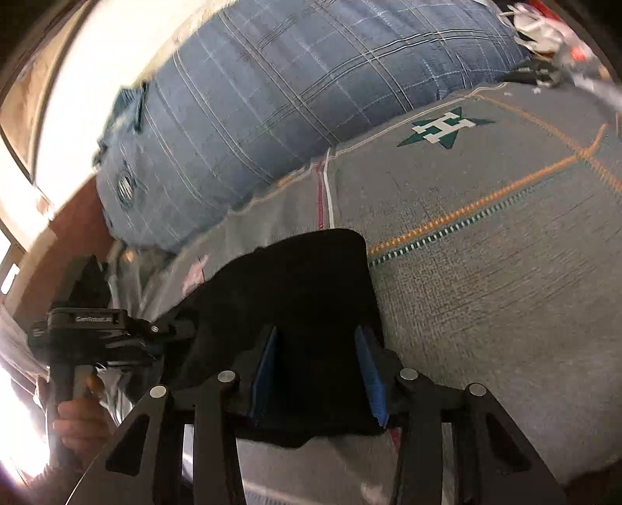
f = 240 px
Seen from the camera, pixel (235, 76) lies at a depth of 34.0 cm.
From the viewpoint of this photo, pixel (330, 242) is 16.2 cm away.
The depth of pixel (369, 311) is 12.7 cm.
